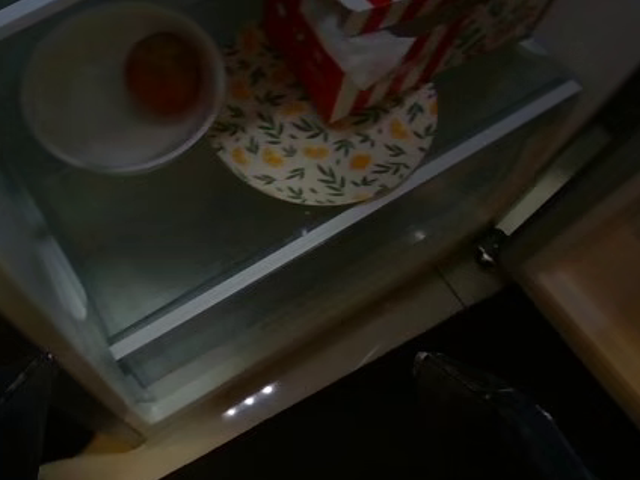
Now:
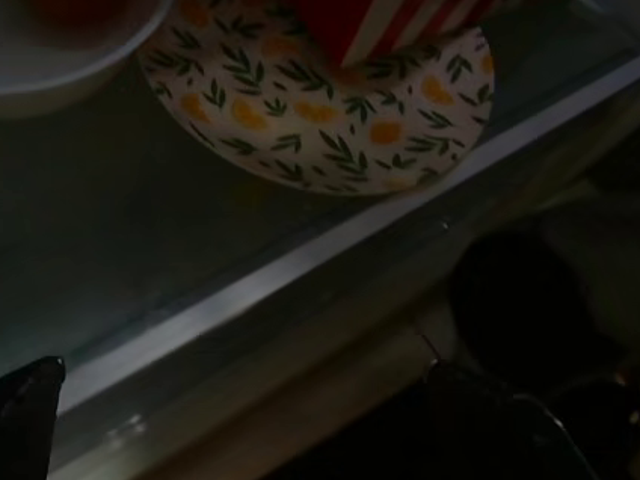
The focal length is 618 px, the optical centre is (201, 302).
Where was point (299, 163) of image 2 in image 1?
[301, 187]
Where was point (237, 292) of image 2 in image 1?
[261, 265]
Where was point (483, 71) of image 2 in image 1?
[430, 114]
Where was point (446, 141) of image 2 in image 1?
[398, 165]
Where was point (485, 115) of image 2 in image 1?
[426, 145]
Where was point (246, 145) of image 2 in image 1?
[269, 178]
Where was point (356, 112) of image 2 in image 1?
[342, 150]
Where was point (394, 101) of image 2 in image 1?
[368, 140]
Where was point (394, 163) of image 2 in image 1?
[362, 182]
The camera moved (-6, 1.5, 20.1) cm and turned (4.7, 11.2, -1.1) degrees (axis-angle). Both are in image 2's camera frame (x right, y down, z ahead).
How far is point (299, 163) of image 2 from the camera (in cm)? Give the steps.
In image 1: (301, 187)
Lens distortion: small
With the camera's turn undone = (301, 187) rotated by (-4.7, -11.2, 1.1) degrees = (180, 241)
Shift in x = 180 - 299 = -119 px
Pixels from centre = 180 - 201 = -21 px
Depth = (focal length * move right - pixels from centre * move ahead) / shift = (618 * (-6) - (-21) * 20.1) / (-119) = (-3708 - (-422.1)) / (-119) = -3285.9 / (-119) = 27.6 cm
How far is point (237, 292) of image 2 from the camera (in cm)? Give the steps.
In image 1: (261, 265)
Lens distortion: small
With the camera's turn undone = (261, 265) rotated by (-4.7, -11.2, 1.1) degrees = (140, 316)
Shift in x = 140 - 237 = -97 px
Pixels from centre = 140 - 201 = -61 px
Depth = (focal length * move right - pixels from centre * move ahead) / shift = (618 * (-6) - (-61) * 20.1) / (-97) = (-3708 - (-1226.1)) / (-97) = -2481.9 / (-97) = 25.6 cm
